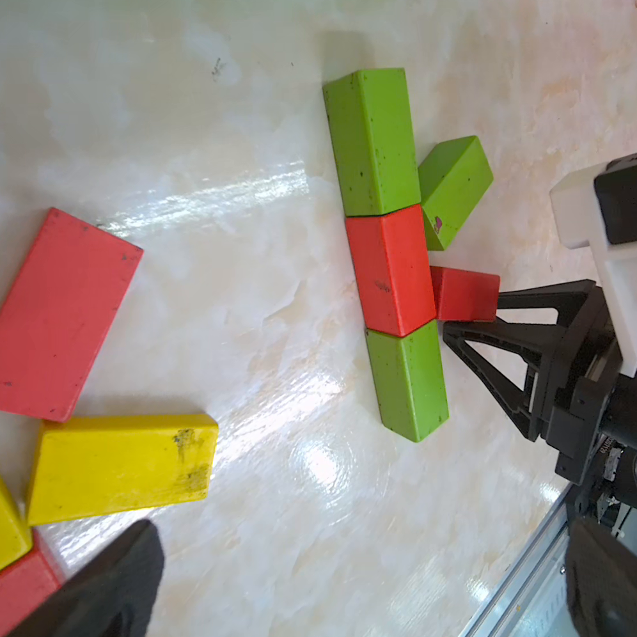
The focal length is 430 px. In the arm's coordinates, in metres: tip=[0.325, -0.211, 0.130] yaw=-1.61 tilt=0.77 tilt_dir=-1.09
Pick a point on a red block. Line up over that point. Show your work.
Red block: at (27, 374)
Going straight down, the gripper lands at: (191, 398)
Error right in the image ≈ -0.054 m
Error up in the image ≈ 0.023 m
Image right, in the arm's axes = (cos(yaw), sin(yaw)) = (cos(-1.61), sin(-1.61)) = (-0.039, -0.999)
Image up, in the arm's axes = (-sin(yaw), cos(yaw)) = (0.999, -0.039)
Move = error right × image right + error up × image up = -0.054 × (-0.039, -0.999) + 0.023 × (0.999, -0.039) = (0.025, 0.053) m
Goal = tip + move = (0.325, -0.211) + (0.025, 0.053) = (0.350, -0.158) m
Length of the move = √(0.025² + 0.053²) = 0.059 m
Already lined up (within 0.02 m)? 0.059 ≥ 0.02, so no
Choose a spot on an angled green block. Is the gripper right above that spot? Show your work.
Angled green block: at (454, 171)
Going straight down, the gripper lands at: (191, 398)
Error right in the image ≈ 0.136 m
Error up in the image ≈ 0.098 m
Image right, in the arm's axes = (cos(yaw), sin(yaw)) = (cos(-1.61), sin(-1.61)) = (-0.039, -0.999)
Image up, in the arm's axes = (-sin(yaw), cos(yaw)) = (0.999, -0.039)
Move = error right × image right + error up × image up = 0.136 × (-0.039, -0.999) + 0.098 × (0.999, -0.039) = (0.093, -0.140) m
Goal = tip + move = (0.325, -0.211) + (0.093, -0.140) = (0.418, -0.351) m
Length of the move = √(0.093² + (-0.140)²) = 0.168 m
Lined up (within 0.02 m)? 0.168 ≥ 0.02, so no
